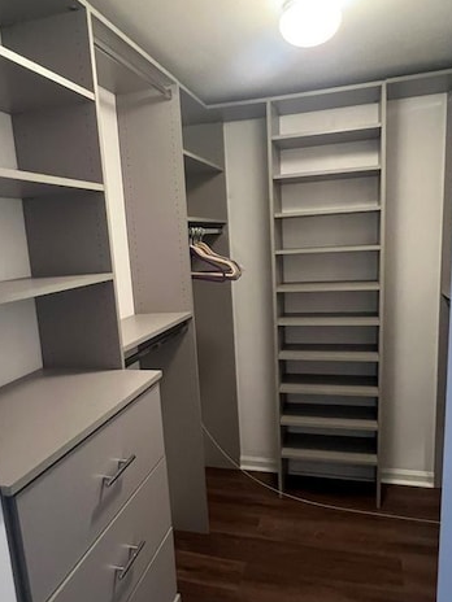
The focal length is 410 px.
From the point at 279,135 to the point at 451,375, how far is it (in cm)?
193

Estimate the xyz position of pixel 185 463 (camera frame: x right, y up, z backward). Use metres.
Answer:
(-0.22, -0.87, -2.16)

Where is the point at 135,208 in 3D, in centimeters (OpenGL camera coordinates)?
(-44, 45, -201)

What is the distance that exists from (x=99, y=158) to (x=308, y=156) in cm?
152

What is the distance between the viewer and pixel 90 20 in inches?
51.8

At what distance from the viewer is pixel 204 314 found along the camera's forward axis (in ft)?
8.97

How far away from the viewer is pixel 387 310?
249 centimetres

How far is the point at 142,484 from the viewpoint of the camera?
124 cm

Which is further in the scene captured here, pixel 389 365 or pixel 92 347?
pixel 389 365

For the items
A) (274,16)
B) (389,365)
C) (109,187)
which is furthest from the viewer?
(389,365)

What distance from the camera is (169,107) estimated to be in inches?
76.1

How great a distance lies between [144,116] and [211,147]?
730 millimetres

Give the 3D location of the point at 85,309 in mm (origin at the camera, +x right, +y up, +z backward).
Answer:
(-496, -33, -1432)

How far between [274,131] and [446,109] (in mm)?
915

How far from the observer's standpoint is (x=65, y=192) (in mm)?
1355

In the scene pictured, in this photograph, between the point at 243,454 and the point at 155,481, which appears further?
the point at 243,454

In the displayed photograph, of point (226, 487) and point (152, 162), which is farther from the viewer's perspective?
point (226, 487)

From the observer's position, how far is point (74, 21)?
131 centimetres

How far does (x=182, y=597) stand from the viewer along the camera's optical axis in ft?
5.97

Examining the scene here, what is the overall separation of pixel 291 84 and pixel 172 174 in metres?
0.87

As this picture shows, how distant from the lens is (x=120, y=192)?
200 centimetres

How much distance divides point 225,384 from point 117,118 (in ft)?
5.67

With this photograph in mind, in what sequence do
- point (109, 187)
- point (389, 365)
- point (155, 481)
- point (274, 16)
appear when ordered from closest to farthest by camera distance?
point (155, 481) → point (274, 16) → point (109, 187) → point (389, 365)
